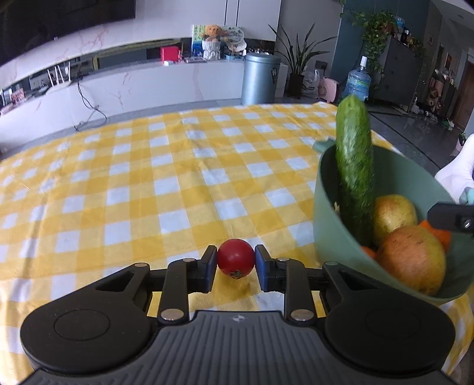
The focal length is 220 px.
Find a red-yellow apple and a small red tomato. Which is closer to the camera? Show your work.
Red-yellow apple: pixel (412, 261), depth: about 11.1 cm
Small red tomato: pixel (236, 256), depth: about 14.5 cm
Compare the depths: 11.1 < 14.5
Closer: red-yellow apple
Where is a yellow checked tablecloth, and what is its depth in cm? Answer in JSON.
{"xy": [148, 183], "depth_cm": 26.0}
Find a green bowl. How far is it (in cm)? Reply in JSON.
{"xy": [325, 207], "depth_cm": 14.6}
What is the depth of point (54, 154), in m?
0.294
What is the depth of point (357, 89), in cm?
191.1
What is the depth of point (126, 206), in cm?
23.0
